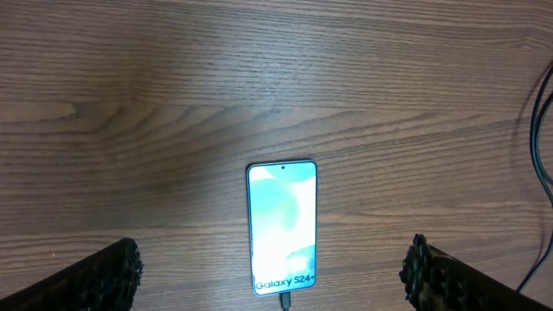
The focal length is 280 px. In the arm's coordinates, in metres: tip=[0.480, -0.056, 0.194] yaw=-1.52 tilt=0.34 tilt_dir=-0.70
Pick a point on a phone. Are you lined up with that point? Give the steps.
Phone: pixel (281, 180)
Where the gripper would land: (231, 148)
Error right in the picture ≈ 0.049 m
Error up in the picture ≈ -0.035 m
Picture right, in the arm's axes = (cos(yaw), sin(yaw)) = (cos(-1.52), sin(-1.52)) = (0.051, -0.999)
Picture up, in the arm's axes = (-sin(yaw), cos(yaw)) = (0.999, 0.051)
Move = error right * picture right + error up * picture up = 0.049 * (0.051, -0.999) + (-0.035) * (0.999, 0.051) = (-0.032, -0.051) m
New position = tip + move = (0.480, -0.056) + (-0.032, -0.051) = (0.448, -0.107) m
Distance to move = sqrt((-0.032)^2 + (-0.051)^2) = 0.060 m
Lined up (within 0.02 m)? 0.060 >= 0.02, so no
